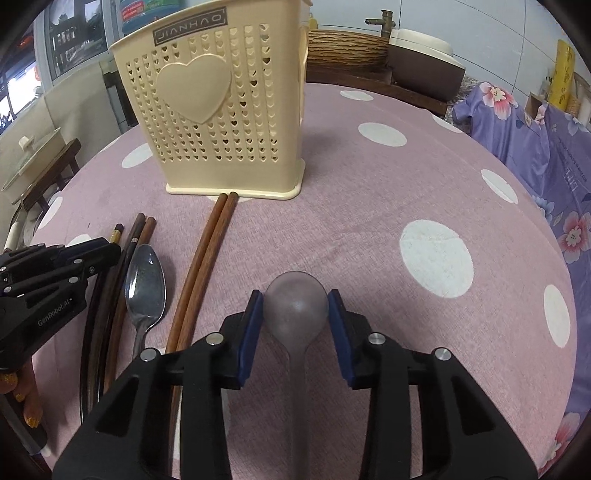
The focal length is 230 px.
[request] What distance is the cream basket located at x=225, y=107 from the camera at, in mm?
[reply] It's about 126 mm away.
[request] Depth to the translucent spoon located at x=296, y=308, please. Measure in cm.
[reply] It's 11.2 cm away.
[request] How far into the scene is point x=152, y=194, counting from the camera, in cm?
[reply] Approximately 19.9 cm.
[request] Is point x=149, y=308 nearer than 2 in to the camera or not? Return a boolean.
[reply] false
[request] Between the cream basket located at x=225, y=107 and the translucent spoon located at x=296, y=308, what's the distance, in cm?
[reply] Looks like 13.0 cm.
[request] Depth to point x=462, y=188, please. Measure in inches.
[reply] Around 7.9 in.
